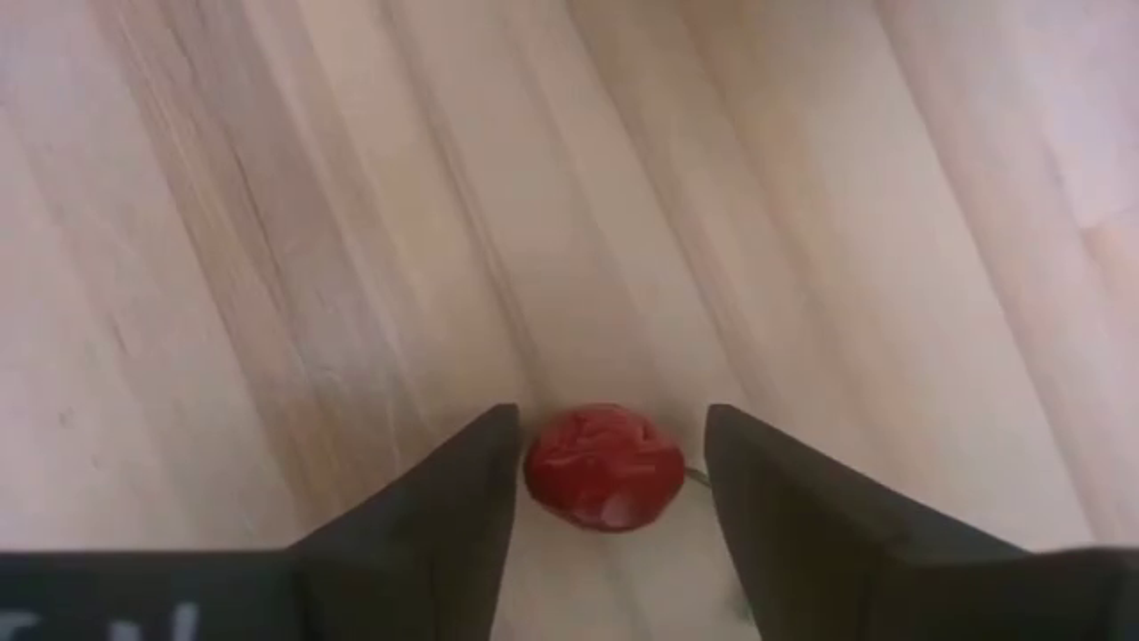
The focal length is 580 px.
Q: For a two-finger grasp, how wide is the red fruit @ (602, 460)?
A: 2.3 cm wide.
Q: Can you tell how far the red fruit @ (602, 460) is from the camera?
A: Approximately 9.3 cm.
